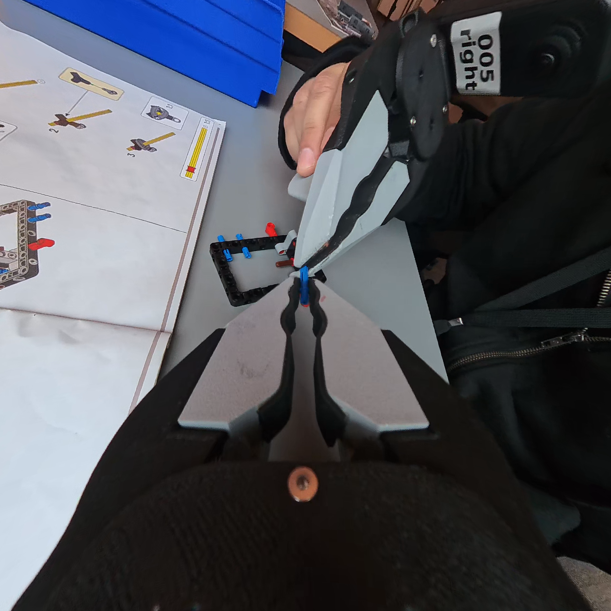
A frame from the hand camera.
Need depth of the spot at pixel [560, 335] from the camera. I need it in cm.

Close to 23.3 centimeters.

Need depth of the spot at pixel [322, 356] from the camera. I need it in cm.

Close to 8.6 centimeters.

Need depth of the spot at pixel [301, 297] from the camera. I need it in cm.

Close to 14.4 centimeters.

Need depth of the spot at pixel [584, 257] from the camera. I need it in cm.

Close to 22.5 centimeters.

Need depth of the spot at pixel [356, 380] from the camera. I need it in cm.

Close to 7.6 centimeters.

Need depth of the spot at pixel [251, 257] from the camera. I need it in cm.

Close to 22.1 centimeters.

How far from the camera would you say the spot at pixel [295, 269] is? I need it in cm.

Roughly 23.1 centimeters.

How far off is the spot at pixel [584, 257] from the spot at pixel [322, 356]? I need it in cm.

Somewhere around 28.3 centimeters.

